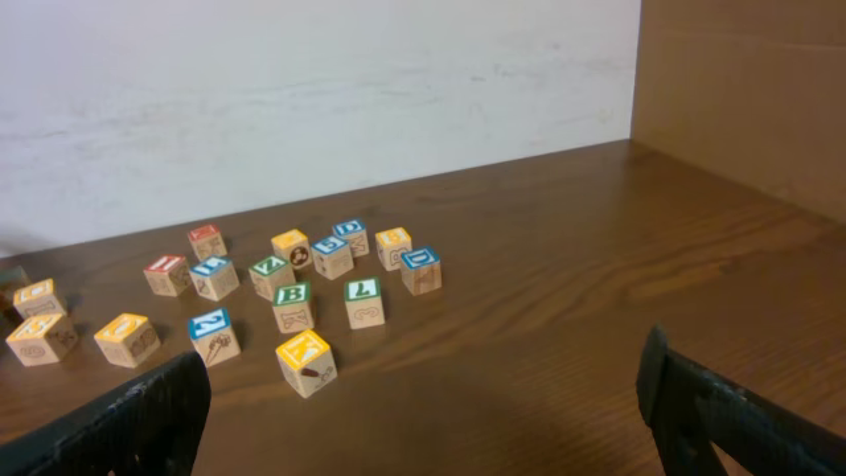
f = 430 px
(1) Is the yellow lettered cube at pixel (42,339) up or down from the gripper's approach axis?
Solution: Down
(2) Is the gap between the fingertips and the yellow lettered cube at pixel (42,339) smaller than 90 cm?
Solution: Yes
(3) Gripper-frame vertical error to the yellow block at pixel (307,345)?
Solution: Down by 13.0 cm
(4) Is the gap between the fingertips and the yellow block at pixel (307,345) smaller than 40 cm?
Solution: Yes
